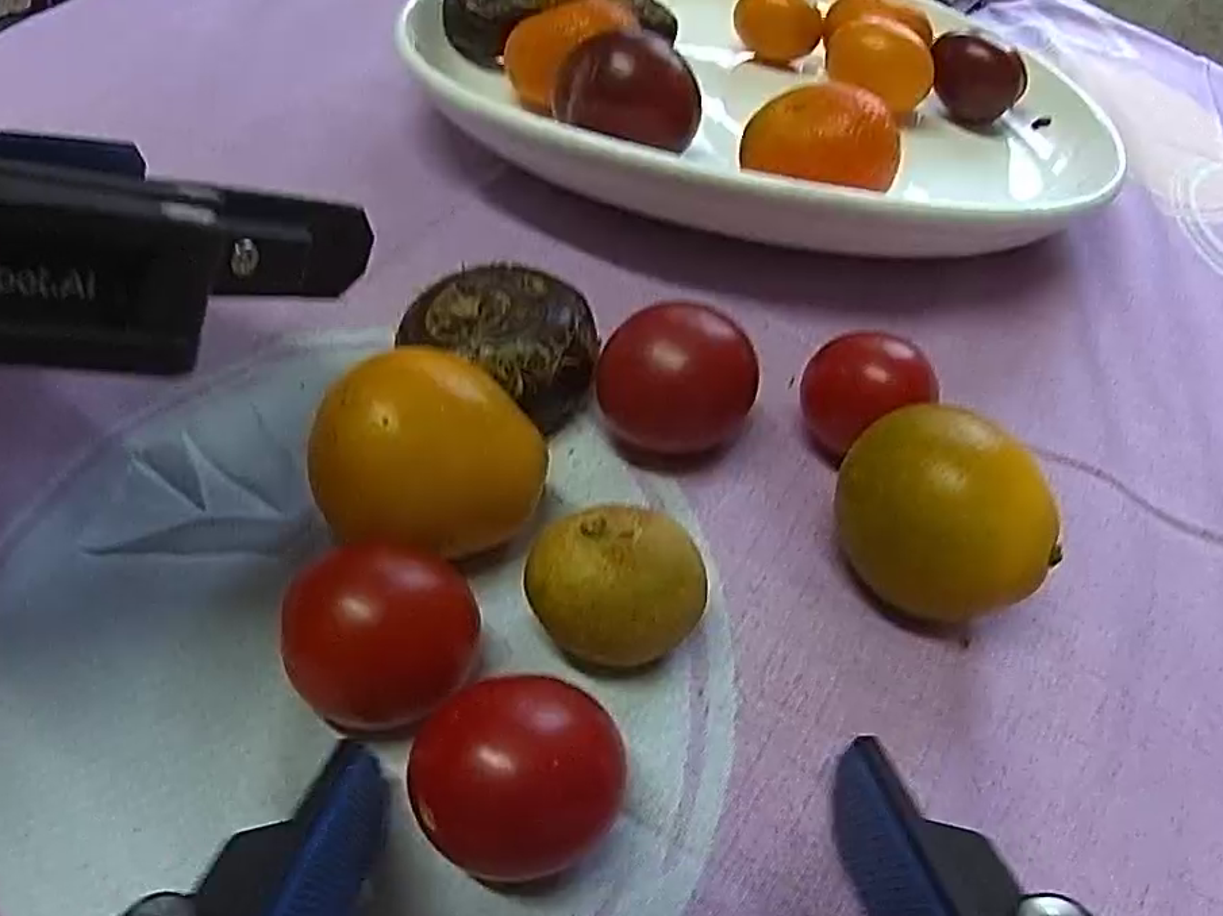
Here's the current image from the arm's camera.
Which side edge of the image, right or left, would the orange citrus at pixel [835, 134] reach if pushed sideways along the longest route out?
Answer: left
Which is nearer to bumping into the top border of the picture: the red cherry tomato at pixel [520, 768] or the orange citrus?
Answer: the orange citrus
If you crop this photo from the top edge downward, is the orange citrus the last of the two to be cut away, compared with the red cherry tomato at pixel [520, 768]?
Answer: no
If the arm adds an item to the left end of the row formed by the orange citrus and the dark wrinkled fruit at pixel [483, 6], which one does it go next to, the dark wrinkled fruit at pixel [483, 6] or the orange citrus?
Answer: the dark wrinkled fruit
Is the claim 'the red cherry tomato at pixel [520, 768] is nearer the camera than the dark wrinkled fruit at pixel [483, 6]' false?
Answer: no
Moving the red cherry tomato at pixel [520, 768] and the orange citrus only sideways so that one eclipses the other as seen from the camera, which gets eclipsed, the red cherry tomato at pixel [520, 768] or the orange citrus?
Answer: the orange citrus
